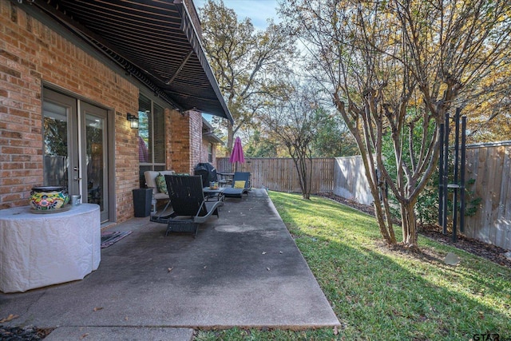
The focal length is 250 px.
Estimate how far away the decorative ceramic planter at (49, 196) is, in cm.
246.1
